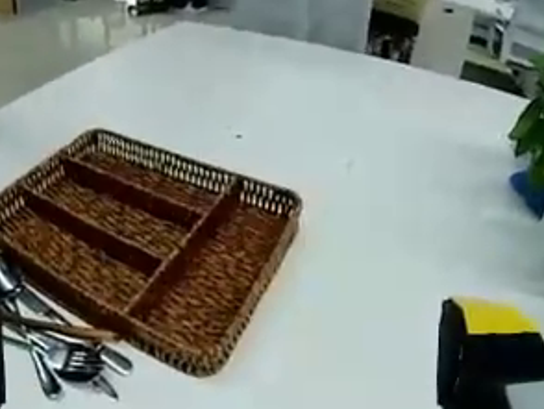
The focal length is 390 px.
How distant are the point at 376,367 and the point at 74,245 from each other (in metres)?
0.385

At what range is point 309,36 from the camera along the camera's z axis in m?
1.196

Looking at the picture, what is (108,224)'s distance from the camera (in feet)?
1.593

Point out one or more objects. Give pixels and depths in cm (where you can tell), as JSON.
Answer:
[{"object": "brown wicker cutlery tray", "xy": [139, 243]}, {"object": "white table", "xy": [378, 189], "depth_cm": 64.7}]

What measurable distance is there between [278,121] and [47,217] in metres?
0.489

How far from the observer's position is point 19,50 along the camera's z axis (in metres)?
2.866

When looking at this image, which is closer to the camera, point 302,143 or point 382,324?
point 382,324

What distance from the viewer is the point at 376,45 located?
2.471m

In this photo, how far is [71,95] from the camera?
30.16 inches

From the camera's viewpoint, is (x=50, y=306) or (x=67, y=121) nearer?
(x=50, y=306)

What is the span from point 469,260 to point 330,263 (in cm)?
21.8

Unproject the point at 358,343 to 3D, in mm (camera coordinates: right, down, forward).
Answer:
(97, 154, 407)

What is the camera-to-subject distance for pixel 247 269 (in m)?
0.471

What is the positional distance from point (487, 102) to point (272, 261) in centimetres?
88.5

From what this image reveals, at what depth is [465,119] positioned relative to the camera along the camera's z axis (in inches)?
34.37

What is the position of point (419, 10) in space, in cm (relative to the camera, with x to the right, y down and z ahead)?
(95.3, -114.2, 208.6)

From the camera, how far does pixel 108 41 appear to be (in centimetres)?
312.9

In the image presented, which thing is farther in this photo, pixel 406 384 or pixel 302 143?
pixel 302 143
